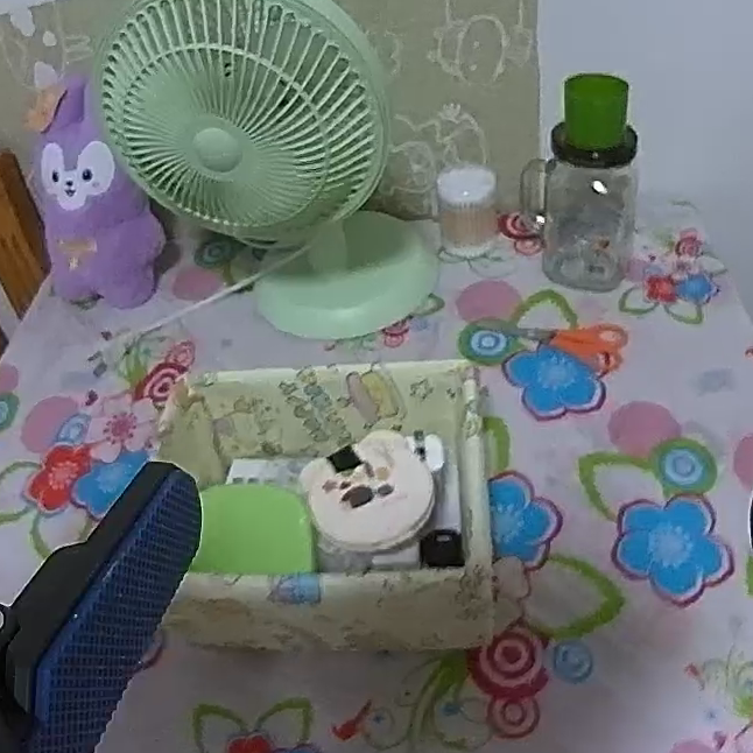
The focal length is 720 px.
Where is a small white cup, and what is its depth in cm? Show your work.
Position in the image: (464, 210)
Opposite edges: (465, 166), (467, 253)
Span in the image = √((467 - 465)² + (253 - 166)²) = 87 px
Physical span ≈ 8.5 cm
Depth = focal length × physical span / span in the image = 720 × 8.5 / 87 = 70.3 cm
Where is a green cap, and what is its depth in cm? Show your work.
Position in the image: (596, 110)
Opposite edges: (594, 151), (597, 74)
Span in the image = √((597 - 594)² + (151 - 74)²) = 77 px
Physical span ≈ 6.3 cm
Depth = focal length × physical span / span in the image = 720 × 6.3 / 77 = 58.9 cm
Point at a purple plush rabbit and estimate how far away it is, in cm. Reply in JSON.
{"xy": [91, 204], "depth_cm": 61.4}
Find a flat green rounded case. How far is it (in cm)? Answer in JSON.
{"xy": [254, 533], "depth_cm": 38.4}
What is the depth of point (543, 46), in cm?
66.5
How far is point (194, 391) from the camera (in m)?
0.452
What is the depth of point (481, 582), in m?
0.340
